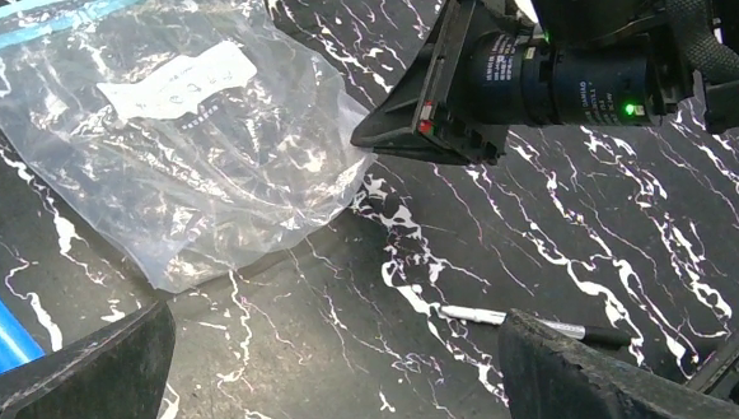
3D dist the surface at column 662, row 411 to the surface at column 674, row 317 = 46.7 cm
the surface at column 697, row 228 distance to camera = 55.1 cm
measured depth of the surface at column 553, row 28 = 27.6 cm
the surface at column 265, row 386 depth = 34.5 cm
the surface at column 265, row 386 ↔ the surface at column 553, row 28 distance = 26.3 cm
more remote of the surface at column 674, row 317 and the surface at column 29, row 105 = The surface at column 674, row 317
